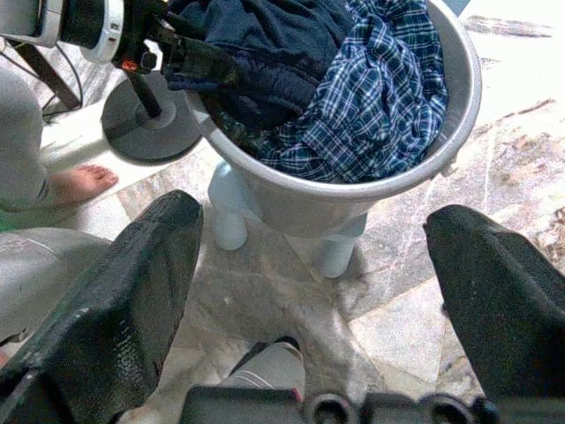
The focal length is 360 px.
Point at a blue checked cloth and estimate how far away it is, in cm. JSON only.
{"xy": [369, 124], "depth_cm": 39.3}
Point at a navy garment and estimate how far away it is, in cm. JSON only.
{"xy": [283, 43], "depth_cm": 36.8}
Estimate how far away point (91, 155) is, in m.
0.984
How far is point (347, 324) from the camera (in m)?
0.854
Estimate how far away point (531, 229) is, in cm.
95.4
